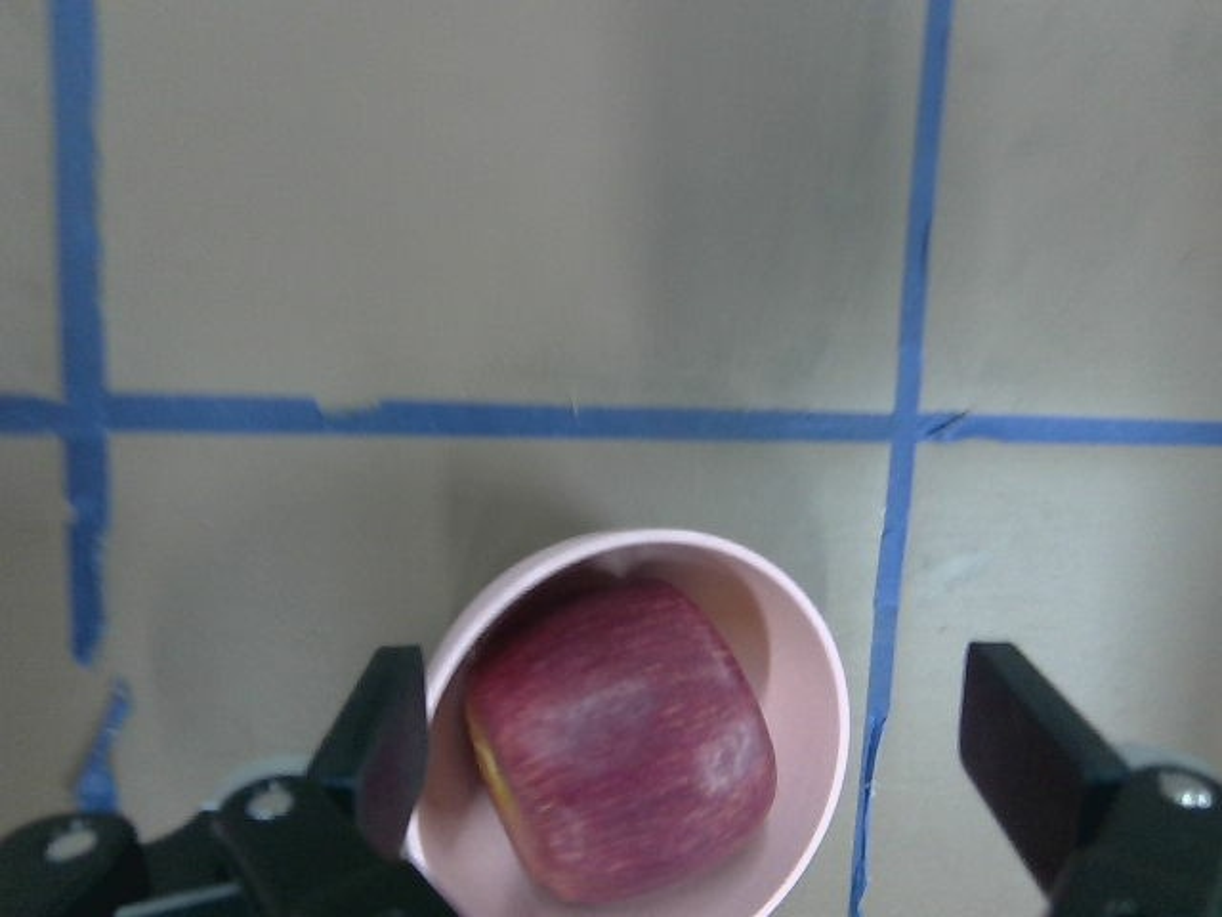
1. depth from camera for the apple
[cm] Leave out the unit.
22.3
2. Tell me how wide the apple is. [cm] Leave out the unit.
7.2
